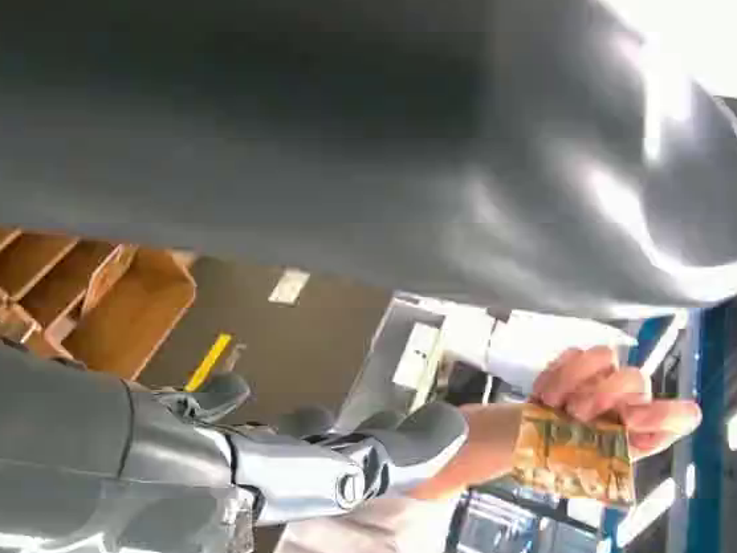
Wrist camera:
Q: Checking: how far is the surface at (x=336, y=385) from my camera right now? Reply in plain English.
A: The surface at (x=336, y=385) sits about 44.5 centimetres away.
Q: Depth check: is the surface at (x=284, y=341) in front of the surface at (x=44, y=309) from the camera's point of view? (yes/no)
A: no
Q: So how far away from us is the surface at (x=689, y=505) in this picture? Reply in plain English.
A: 381.7 centimetres from the camera.
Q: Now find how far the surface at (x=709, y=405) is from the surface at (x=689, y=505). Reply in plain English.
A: About 69.9 centimetres.
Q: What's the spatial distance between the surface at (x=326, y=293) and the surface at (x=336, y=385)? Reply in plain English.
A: The distance is about 10.7 centimetres.
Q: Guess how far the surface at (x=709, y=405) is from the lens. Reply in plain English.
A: Around 409.7 centimetres.
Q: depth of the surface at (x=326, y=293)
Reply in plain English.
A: I'd estimate 52.7 centimetres.
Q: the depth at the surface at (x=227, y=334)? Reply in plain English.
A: Estimated at 52.5 centimetres.
